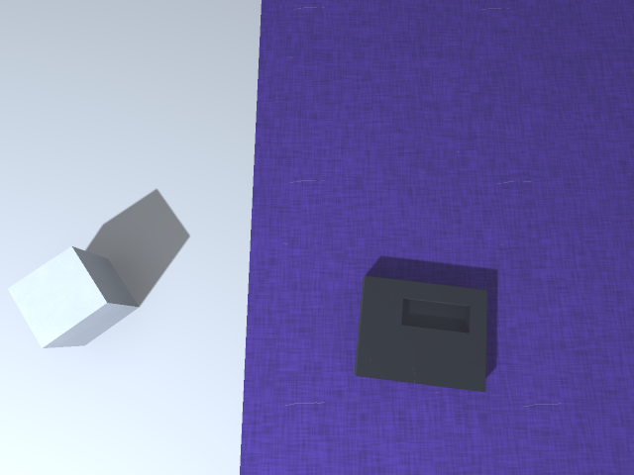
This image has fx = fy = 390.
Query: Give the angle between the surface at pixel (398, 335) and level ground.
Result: 0°
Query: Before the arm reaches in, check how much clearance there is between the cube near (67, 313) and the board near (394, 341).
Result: 16.4 centimetres
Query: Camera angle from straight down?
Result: 13°
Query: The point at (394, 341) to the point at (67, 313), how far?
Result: 21.3 centimetres
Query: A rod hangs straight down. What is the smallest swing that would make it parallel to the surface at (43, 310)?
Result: 90°
